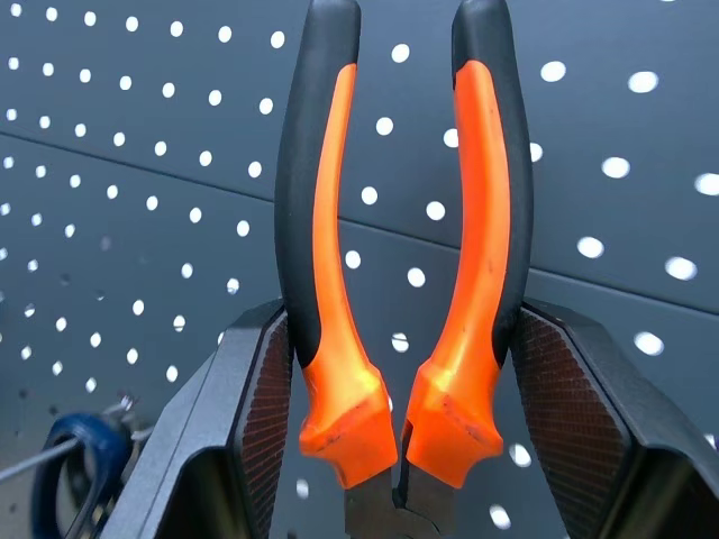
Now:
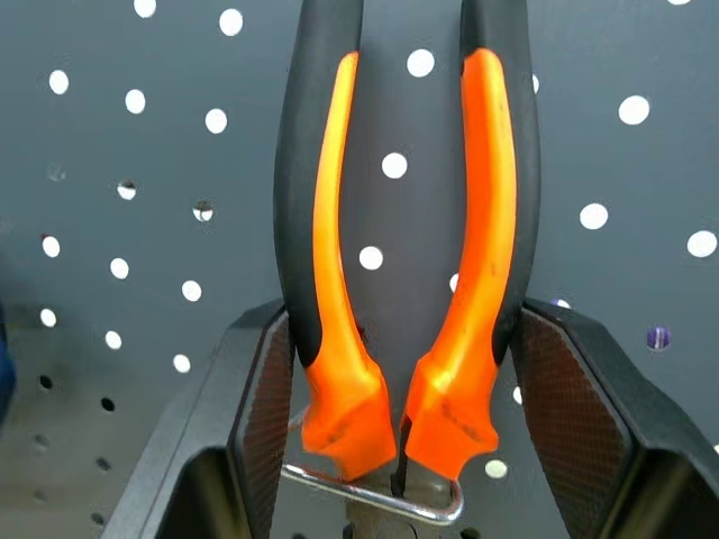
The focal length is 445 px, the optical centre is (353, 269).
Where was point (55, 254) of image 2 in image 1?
hidden
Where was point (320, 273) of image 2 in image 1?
moved
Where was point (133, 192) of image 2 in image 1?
hidden
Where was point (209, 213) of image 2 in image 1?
hidden
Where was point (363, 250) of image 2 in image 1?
hidden
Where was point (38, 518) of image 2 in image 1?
out of view
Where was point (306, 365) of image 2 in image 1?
on the gripper
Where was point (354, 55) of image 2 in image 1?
moved
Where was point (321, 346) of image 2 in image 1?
moved
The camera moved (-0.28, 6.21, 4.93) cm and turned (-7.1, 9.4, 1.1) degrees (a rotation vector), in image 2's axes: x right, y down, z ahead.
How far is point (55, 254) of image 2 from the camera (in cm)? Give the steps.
Same point in image 1: hidden, so can't triangulate
Depth by eye: about 13.3 cm
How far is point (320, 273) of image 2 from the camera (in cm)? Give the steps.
Same point in image 1: it moved, so can't triangulate
Depth by eye: about 8.3 cm
